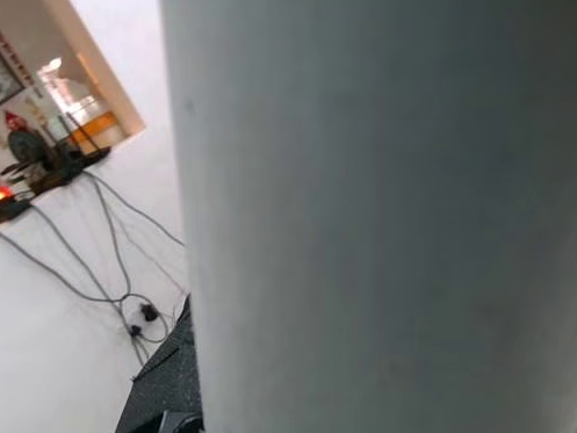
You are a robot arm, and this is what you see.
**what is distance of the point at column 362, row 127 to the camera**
Looks like 3.8 cm.

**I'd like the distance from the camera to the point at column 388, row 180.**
Around 4.0 cm.

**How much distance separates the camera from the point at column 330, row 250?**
4.3 cm.

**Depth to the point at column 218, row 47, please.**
Roughly 4.1 cm.

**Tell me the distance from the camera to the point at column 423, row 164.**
Close to 3.9 cm.

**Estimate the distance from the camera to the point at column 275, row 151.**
The point at column 275, row 151 sits about 4.1 cm away.

